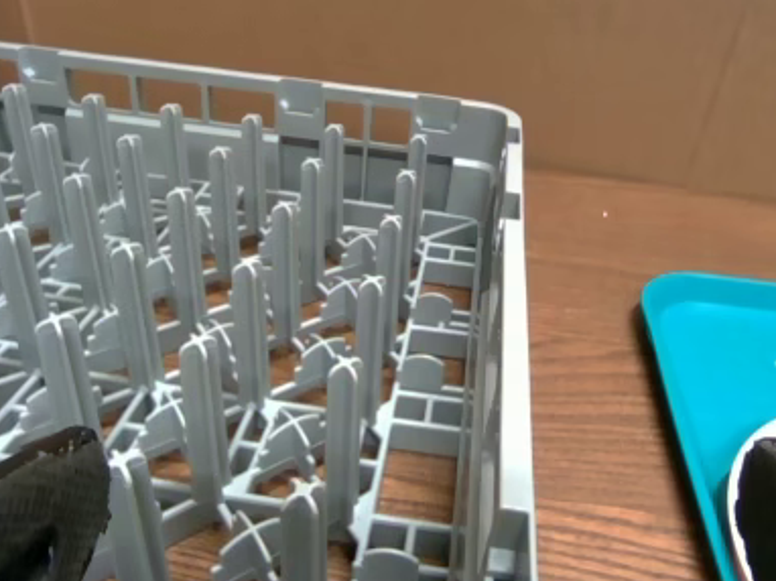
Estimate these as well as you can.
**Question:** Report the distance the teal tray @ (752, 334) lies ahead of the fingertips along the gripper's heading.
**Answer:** 27.5cm

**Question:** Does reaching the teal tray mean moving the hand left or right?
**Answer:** Right

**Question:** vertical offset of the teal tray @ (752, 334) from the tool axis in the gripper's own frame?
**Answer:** Down: 16.9cm

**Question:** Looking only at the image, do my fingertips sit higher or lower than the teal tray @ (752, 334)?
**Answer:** Lower

